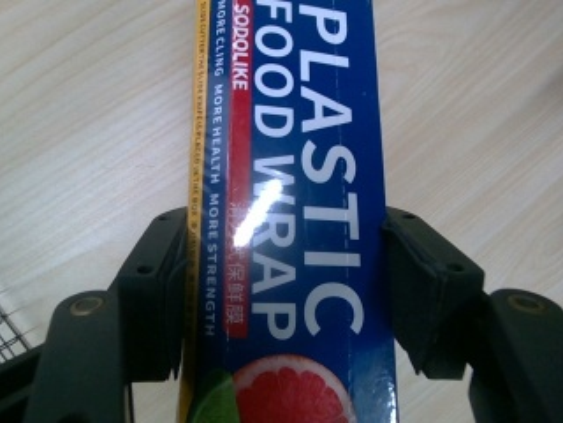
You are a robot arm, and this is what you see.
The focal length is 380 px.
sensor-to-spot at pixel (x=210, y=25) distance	4.0 in
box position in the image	(x=287, y=203)
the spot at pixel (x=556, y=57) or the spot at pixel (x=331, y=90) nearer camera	the spot at pixel (x=331, y=90)
